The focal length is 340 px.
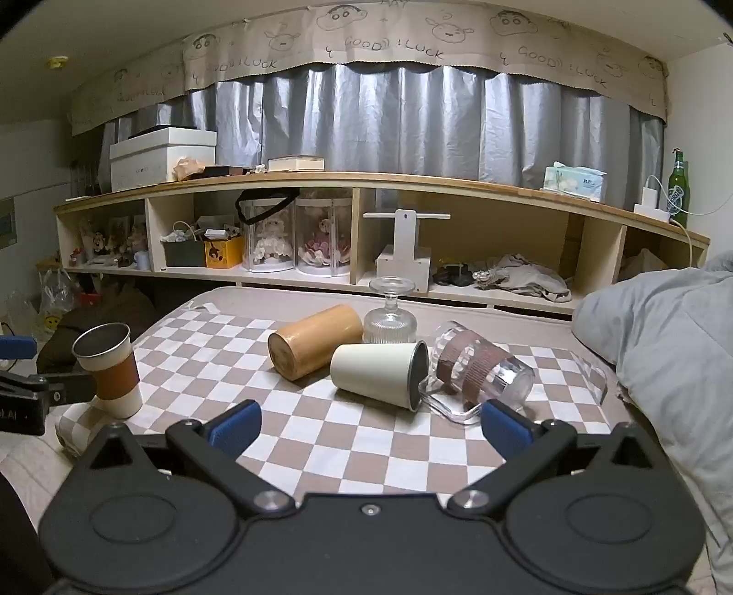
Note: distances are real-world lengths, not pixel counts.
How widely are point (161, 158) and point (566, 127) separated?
130.8cm

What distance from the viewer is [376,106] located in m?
0.972

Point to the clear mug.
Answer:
(481, 371)

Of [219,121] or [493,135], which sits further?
[219,121]

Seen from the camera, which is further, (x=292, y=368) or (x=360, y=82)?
(x=360, y=82)

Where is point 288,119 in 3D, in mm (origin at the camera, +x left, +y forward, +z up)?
(309, 1048, 712)

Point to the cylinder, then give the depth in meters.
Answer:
(316, 339), 0.439 meters

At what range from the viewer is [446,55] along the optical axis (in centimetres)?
83.4

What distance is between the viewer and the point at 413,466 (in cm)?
32.1

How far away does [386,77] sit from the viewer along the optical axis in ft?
3.031

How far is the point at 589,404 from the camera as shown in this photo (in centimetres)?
39.3

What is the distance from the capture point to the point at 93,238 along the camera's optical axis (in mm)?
1126

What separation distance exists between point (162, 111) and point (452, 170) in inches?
47.87

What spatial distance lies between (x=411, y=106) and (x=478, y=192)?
0.466m

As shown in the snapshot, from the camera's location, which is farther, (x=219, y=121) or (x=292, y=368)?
(x=219, y=121)

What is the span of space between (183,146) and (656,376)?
1.321 m

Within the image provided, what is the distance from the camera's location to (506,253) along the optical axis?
1.010 metres

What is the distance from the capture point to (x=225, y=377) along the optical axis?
44.1 centimetres

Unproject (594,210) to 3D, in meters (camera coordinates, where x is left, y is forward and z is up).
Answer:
(-0.546, 0.692, 0.267)
